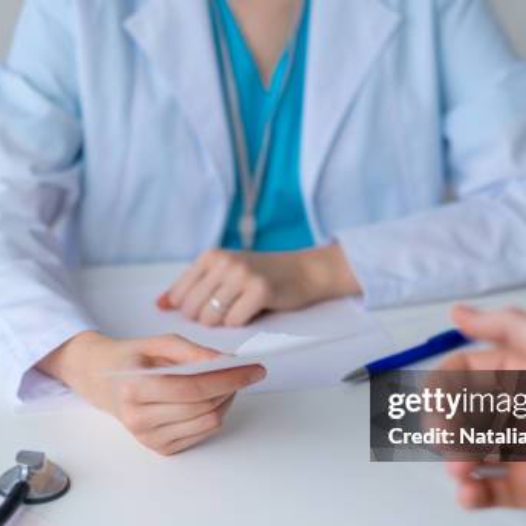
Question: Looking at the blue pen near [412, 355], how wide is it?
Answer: Approx. 0.01m

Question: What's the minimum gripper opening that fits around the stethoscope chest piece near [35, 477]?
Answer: Approx. 0.05m

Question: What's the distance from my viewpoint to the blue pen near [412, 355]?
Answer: Approx. 1.28m

